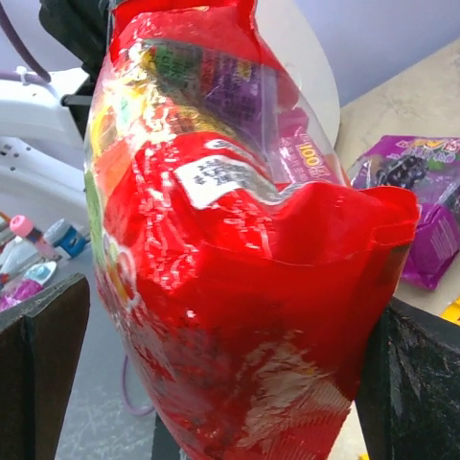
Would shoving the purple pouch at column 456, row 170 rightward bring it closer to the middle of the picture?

no

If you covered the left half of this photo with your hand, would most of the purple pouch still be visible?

yes

